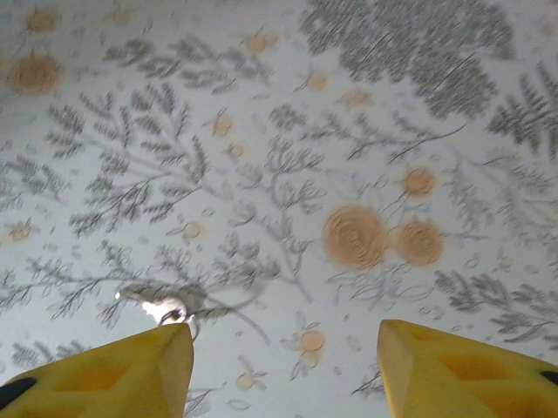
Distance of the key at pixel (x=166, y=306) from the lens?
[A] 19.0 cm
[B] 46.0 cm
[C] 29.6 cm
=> A
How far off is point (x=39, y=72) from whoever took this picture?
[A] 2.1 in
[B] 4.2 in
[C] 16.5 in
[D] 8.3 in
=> D
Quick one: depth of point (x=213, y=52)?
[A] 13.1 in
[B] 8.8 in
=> B
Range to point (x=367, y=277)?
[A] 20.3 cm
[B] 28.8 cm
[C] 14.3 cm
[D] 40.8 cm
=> A
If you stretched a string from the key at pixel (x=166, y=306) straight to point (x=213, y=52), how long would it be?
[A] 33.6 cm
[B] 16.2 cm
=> B
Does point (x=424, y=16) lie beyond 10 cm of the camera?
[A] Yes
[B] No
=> A
